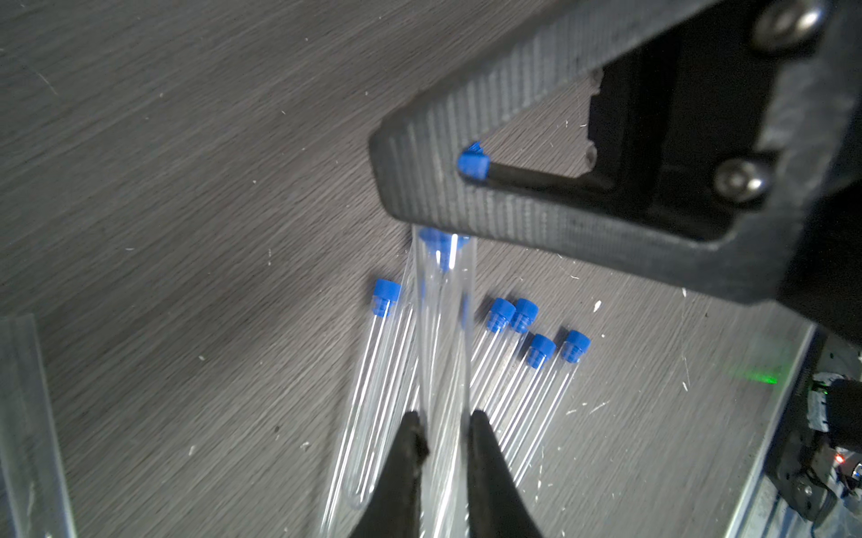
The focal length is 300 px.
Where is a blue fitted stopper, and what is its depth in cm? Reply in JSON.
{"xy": [387, 290], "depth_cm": 18.3}
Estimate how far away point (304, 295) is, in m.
0.177
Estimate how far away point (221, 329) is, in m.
0.162
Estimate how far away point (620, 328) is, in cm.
25.1
